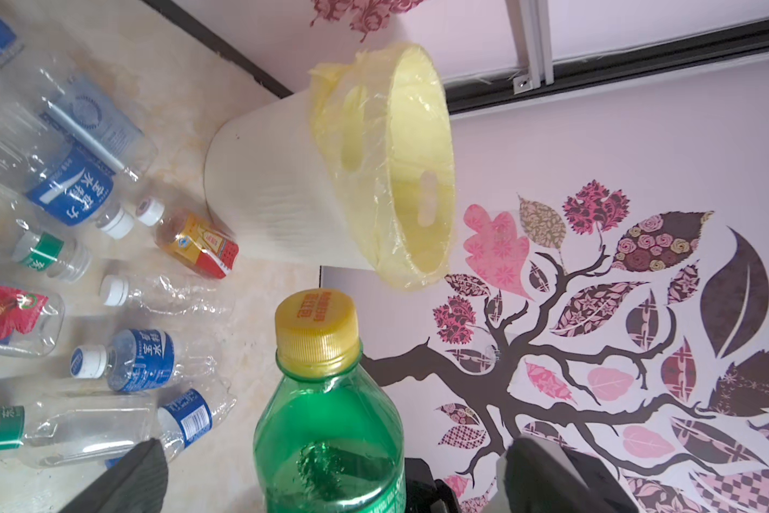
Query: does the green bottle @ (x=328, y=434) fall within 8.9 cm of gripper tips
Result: yes
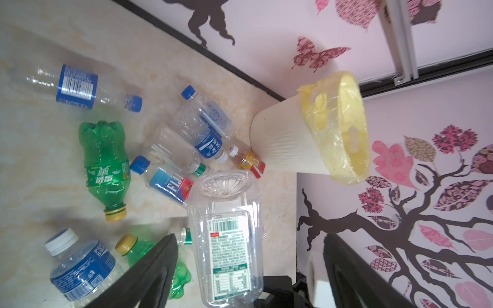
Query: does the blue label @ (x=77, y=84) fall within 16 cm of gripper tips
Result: no
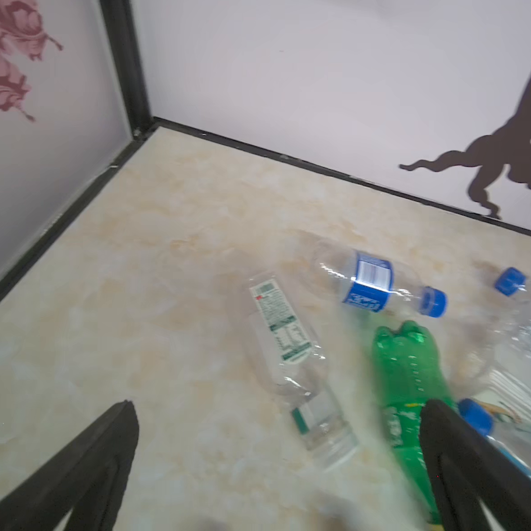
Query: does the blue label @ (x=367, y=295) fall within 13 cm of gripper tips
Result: no
